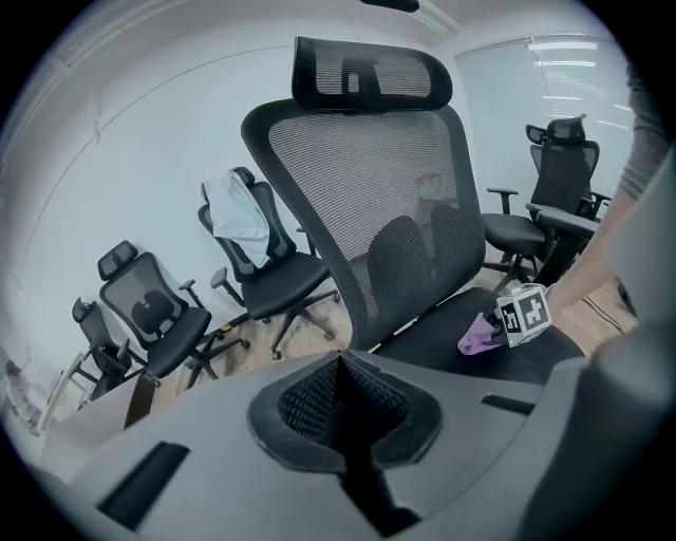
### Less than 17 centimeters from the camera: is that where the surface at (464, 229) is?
No

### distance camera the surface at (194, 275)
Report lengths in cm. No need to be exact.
Roughly 99 centimeters from the viewpoint.

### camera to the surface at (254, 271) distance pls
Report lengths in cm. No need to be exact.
102 centimeters, roughly.

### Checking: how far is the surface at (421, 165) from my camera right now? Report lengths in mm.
It's about 274 millimeters away.

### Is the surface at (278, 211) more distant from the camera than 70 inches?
No

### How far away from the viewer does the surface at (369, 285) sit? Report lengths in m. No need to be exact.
0.28 meters, roughly.

